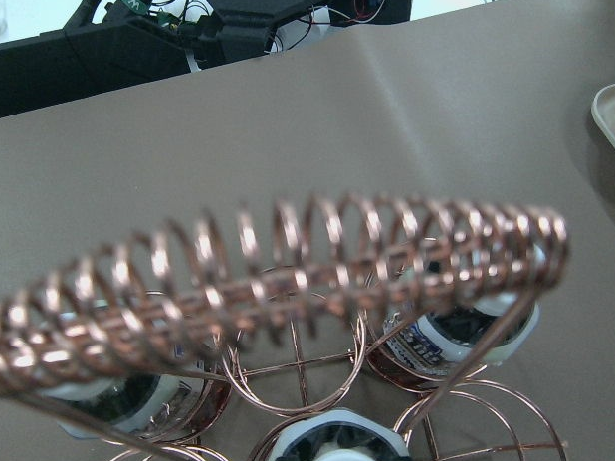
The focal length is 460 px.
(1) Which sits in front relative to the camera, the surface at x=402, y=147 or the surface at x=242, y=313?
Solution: surface at x=242, y=313
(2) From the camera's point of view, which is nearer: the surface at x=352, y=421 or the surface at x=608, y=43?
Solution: surface at x=352, y=421
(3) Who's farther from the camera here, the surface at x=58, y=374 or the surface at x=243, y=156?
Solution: surface at x=243, y=156
